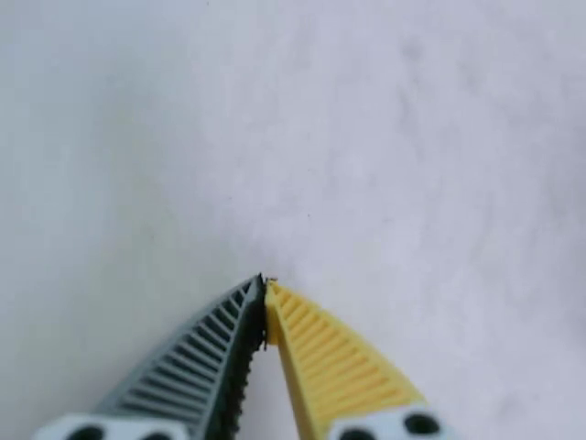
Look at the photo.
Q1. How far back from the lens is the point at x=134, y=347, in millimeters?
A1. 157 millimeters

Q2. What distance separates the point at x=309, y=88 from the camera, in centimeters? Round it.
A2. 17 centimeters

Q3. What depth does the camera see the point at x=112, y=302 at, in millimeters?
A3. 163 millimeters

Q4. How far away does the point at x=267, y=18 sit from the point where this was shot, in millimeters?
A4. 181 millimeters

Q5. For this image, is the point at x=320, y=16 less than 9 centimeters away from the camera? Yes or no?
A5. no

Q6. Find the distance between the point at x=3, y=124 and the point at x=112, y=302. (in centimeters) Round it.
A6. 10 centimeters

